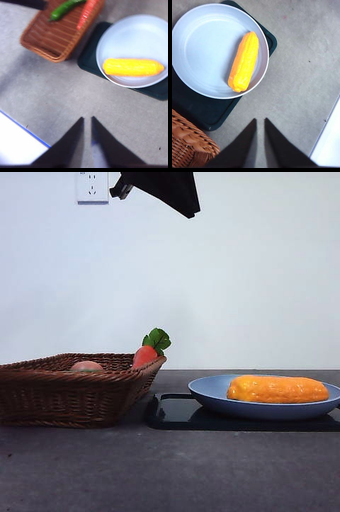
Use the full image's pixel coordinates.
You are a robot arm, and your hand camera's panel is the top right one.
What is the true length of the corn at (x=243, y=61), not its size in pixels? Measure in centimeters. Answer in JSON.

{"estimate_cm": 14.0}

Ignore everything else; how wide is the corn at (x=243, y=61)? Measure in centimeters. Answer in JSON.

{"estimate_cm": 4.6}

Compute the depth of the corn at (x=243, y=61) in camera coordinates. Measure in centimeters. Answer in JSON.

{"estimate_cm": 32.7}

